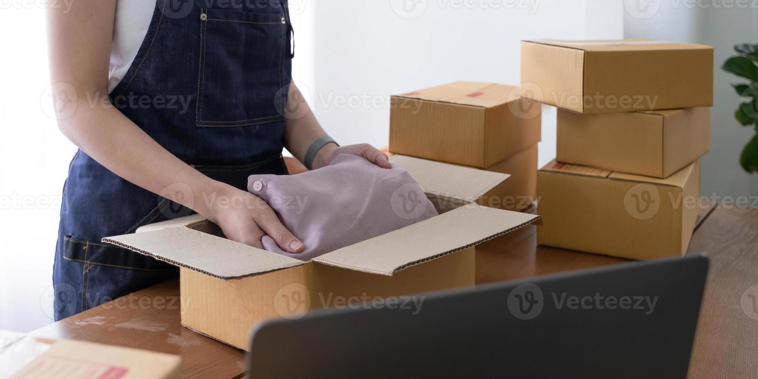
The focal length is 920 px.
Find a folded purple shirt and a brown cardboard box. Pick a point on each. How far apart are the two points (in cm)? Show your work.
Folded purple shirt: at (341, 204), depth ≈ 138.0 cm
Brown cardboard box: at (337, 274), depth ≈ 125.8 cm
Offset in the image plane ≈ 9.4 cm
Depth offset = 138.0 − 125.8 = 12.2 cm
Total distance = √(offset in the image plane² + depth offset²) = √(9.4² + 12.2²) = 15.4 cm
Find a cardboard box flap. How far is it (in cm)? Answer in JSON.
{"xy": [427, 240], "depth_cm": 129.3}
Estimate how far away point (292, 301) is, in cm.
123.8
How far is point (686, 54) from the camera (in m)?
1.766
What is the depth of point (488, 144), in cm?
187.6
